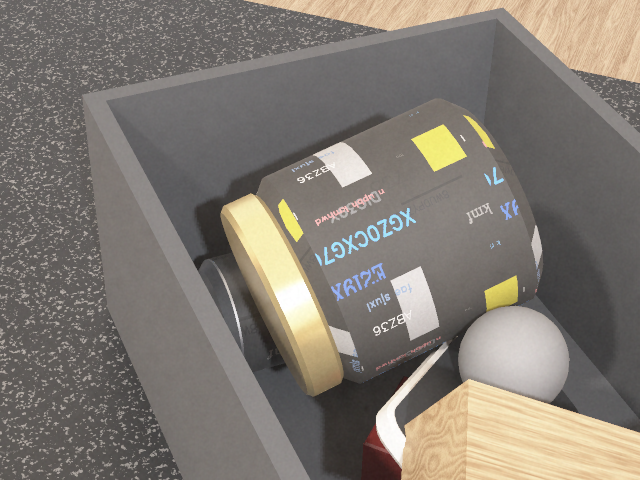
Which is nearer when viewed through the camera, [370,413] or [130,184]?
[130,184]

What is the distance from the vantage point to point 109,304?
1.916 ft

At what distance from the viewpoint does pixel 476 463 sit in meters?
0.363

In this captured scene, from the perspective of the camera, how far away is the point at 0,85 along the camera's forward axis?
0.739 m

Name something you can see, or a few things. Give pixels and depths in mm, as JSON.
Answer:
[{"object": "jar", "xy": [385, 245], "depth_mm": 433}]

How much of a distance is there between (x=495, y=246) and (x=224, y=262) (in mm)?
139

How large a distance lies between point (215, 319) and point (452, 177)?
98 millimetres

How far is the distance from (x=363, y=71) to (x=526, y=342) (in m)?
0.174

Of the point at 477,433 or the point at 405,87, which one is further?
the point at 405,87

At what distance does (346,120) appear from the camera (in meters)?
0.571

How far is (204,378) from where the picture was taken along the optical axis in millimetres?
426

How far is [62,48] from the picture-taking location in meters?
0.773

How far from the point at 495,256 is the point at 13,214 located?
11.83 inches

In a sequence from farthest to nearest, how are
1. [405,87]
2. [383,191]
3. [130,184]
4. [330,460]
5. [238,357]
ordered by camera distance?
1. [405,87]
2. [330,460]
3. [130,184]
4. [383,191]
5. [238,357]

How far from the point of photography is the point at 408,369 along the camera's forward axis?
1.839ft

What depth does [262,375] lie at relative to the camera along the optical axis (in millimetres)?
556

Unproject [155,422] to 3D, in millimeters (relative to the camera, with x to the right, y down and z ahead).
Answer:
(-71, 79, 537)

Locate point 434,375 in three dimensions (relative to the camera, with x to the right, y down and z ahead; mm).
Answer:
(41, 48, 446)
